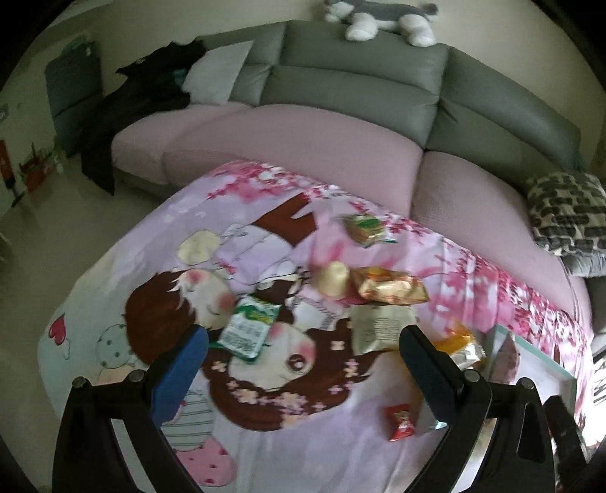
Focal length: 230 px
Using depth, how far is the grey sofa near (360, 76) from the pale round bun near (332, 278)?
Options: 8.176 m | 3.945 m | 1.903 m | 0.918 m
0.918 m

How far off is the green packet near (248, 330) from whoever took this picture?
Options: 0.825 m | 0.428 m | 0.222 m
0.222 m

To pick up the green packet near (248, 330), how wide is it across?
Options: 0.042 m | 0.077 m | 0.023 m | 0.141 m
0.042 m

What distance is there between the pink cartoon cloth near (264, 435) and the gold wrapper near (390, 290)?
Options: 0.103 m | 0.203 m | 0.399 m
0.203 m

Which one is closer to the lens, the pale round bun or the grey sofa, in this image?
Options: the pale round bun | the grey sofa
the pale round bun

